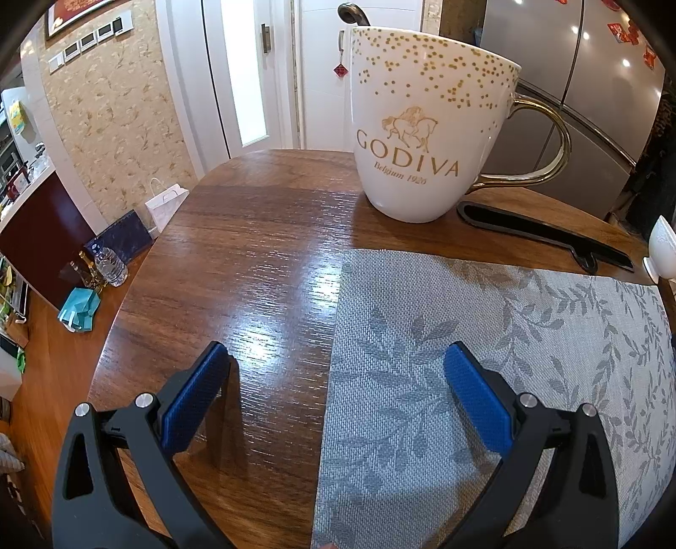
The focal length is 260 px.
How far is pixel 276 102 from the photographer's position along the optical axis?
4.029 feet

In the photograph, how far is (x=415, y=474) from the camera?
0.257 ft

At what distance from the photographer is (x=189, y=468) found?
0.246ft

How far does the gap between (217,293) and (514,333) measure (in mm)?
159

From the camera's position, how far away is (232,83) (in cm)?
118.3

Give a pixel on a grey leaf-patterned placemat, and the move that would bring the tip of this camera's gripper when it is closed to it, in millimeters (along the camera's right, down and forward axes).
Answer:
[486,338], offset (75, -4, -19)

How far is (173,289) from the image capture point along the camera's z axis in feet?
0.413

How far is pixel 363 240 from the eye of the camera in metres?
0.146

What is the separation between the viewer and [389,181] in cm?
12.5

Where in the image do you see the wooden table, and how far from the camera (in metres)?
(254, 262), 0.137 metres

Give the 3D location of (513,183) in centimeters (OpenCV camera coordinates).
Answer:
(10.2, -5.5, 11.8)

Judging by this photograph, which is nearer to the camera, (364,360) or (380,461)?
(380,461)

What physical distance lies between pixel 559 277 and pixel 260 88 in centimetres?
158.0

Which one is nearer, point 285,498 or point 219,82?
point 285,498

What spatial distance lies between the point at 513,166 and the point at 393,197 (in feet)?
3.124

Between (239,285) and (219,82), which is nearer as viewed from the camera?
(239,285)

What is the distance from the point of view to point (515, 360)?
10.4 cm

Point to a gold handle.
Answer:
[565,145]

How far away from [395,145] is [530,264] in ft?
0.398

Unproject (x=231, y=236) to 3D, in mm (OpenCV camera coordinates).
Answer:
(-64, -25, 148)
